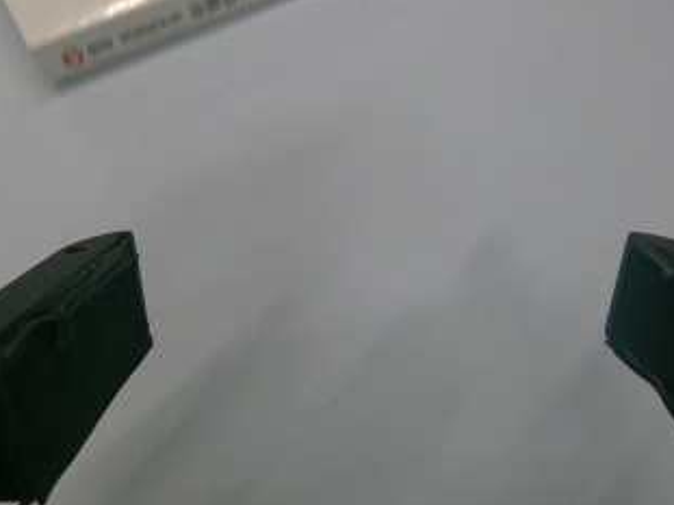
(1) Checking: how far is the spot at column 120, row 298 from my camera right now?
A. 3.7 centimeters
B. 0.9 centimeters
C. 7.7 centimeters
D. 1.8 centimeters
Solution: C
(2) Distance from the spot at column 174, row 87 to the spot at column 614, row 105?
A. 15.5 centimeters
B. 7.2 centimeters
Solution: A
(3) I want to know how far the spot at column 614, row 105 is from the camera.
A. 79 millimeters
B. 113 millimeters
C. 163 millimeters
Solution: C
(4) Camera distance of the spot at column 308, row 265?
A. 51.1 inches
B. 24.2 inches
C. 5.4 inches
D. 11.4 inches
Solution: C
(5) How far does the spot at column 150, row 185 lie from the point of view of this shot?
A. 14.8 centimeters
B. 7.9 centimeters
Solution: A
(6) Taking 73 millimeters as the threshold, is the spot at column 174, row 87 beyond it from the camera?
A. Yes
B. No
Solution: A
